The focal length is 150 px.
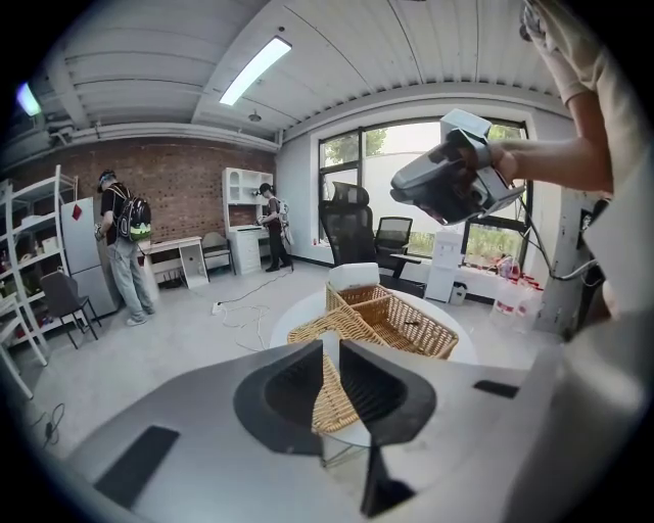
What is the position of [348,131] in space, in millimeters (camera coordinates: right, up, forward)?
(369, 2528, 2384)

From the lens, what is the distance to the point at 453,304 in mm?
1661

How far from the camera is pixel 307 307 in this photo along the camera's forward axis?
448mm

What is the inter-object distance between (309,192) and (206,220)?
208.3 centimetres

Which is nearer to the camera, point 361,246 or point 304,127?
point 361,246

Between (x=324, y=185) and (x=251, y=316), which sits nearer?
(x=251, y=316)

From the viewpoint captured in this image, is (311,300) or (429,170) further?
(311,300)

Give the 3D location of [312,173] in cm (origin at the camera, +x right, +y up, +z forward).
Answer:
(-35.3, 186.0, 287.2)

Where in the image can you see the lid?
[328, 325]

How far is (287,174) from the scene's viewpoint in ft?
10.379

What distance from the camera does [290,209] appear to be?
3.366m

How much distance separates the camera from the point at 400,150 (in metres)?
2.076

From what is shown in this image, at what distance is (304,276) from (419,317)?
7.904 feet

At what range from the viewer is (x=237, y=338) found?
1.133 meters

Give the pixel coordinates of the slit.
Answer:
[330, 351]

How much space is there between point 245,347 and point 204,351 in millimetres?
354

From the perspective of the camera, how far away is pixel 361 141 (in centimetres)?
232.4

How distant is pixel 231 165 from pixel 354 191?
9.764ft

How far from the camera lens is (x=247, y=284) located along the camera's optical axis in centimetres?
220.6
